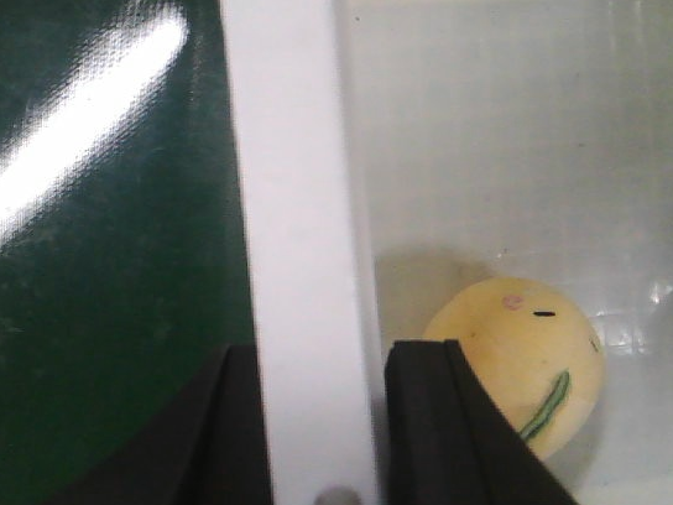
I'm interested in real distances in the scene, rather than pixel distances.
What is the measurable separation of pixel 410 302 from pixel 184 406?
0.773ft

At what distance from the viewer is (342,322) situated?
0.257 feet

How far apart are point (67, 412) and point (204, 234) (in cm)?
13.0

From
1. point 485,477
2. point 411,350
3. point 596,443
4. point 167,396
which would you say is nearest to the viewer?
point 485,477

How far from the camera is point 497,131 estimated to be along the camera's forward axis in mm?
318

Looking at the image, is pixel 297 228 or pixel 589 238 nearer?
pixel 297 228

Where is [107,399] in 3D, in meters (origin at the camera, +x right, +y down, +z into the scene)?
(-0.129, 0.082, 0.348)

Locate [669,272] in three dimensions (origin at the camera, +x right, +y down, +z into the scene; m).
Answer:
(0.175, 0.011, 0.324)

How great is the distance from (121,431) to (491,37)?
11.82 inches

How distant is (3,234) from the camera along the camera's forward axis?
1.108 ft

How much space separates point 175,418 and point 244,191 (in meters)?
0.032

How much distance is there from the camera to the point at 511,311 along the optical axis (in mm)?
263

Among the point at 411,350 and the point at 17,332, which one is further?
the point at 17,332

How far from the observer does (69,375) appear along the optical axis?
0.347 m

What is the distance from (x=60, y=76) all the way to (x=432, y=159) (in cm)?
21.6

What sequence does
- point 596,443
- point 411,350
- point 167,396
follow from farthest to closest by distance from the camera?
point 167,396 > point 596,443 > point 411,350

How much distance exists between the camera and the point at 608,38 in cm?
32.2

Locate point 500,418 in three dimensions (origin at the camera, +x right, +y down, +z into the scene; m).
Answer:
(0.023, 0.023, 0.086)

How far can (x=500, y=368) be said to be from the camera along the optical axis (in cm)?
24.8

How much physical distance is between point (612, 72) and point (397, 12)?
124 mm

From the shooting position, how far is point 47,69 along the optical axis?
34.8 cm

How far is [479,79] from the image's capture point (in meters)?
0.316

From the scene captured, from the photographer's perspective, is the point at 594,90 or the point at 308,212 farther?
the point at 594,90
